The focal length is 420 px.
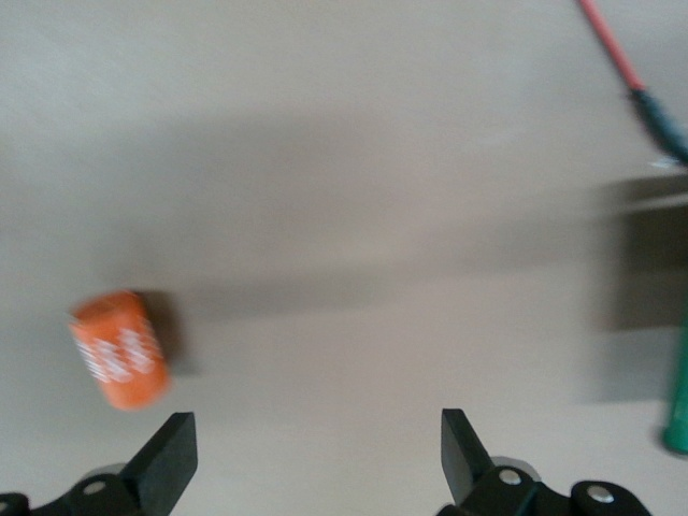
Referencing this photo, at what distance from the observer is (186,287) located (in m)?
0.32

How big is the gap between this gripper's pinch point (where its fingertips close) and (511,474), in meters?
0.08

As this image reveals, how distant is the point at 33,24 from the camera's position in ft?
0.80

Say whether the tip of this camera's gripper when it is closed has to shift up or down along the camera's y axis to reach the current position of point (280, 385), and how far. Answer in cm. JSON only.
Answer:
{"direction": "down", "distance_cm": 4.1}

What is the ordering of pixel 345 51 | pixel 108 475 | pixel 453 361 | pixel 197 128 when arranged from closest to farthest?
pixel 108 475, pixel 345 51, pixel 197 128, pixel 453 361

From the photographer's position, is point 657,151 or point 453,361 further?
point 453,361

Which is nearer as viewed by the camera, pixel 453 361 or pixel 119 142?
pixel 119 142

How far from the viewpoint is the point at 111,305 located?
302 mm

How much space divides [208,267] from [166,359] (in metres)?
0.10

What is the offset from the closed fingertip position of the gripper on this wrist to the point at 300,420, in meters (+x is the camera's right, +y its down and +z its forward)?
(-0.031, 0.077, 0.203)

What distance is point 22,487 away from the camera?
1.401 feet

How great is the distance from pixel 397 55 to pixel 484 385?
25.5cm

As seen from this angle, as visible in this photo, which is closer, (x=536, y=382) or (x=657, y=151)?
(x=657, y=151)

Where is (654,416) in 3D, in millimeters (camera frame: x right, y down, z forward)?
(254, 128, 342)

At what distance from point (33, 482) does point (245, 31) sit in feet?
1.58

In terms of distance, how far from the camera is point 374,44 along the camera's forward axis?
0.24m

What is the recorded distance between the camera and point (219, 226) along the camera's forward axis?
291 millimetres

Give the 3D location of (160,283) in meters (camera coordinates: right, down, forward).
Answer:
(-0.142, 0.016, 0.315)

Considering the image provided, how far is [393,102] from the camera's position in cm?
25.0

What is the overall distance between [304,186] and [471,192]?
0.358 feet

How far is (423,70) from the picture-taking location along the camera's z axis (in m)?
0.24

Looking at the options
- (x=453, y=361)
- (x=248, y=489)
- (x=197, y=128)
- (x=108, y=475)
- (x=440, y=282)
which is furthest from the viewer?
(x=248, y=489)

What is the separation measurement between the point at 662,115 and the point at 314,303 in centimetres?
25.0

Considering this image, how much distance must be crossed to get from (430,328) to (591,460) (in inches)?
8.11

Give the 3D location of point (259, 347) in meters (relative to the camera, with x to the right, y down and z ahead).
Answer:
(-0.071, 0.069, 0.336)

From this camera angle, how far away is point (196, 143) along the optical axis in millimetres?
267

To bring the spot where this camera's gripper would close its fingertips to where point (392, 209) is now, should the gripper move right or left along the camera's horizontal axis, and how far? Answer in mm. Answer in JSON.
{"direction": "right", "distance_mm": 41}
